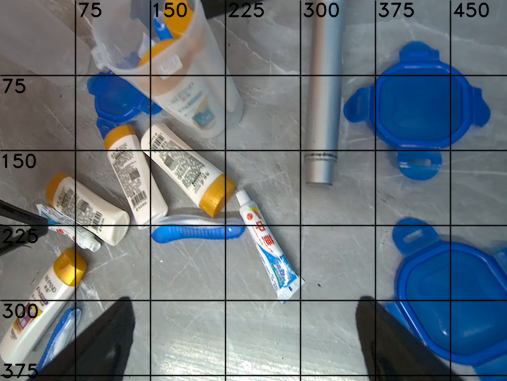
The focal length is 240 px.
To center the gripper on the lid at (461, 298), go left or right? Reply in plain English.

In this image, the lid at (461, 298) sits on the gripper's right.

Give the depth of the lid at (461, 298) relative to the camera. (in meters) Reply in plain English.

The lid at (461, 298) has a depth from the camera of 0.198 m.

